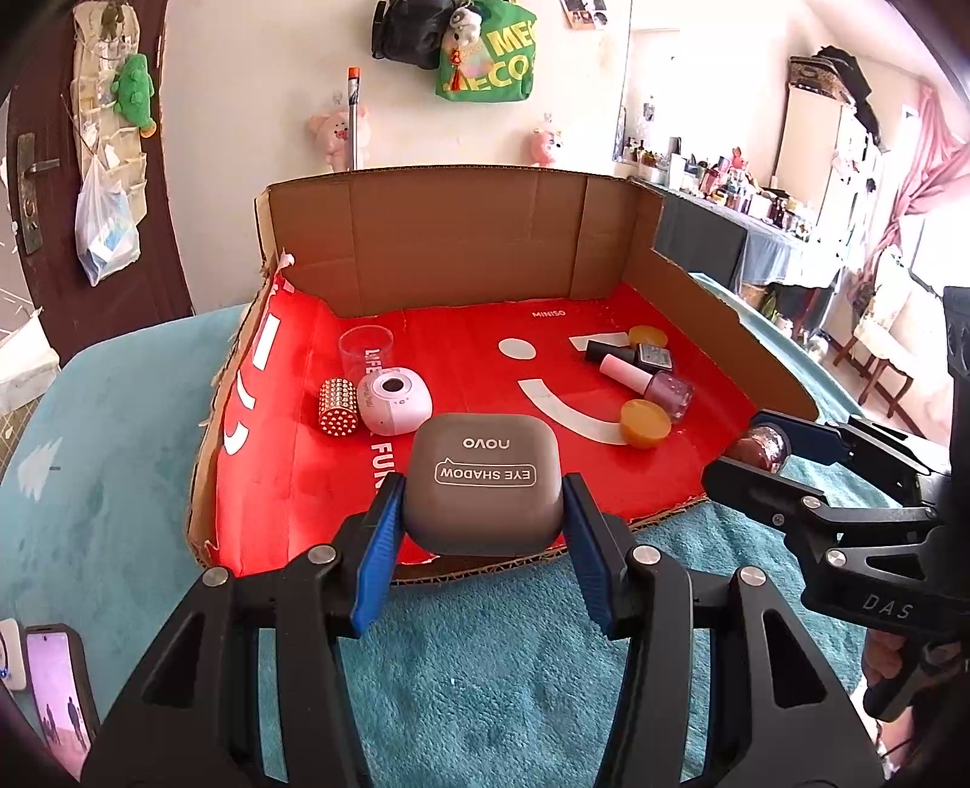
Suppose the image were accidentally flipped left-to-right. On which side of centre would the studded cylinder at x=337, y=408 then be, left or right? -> right
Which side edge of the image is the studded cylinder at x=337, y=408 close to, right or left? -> left
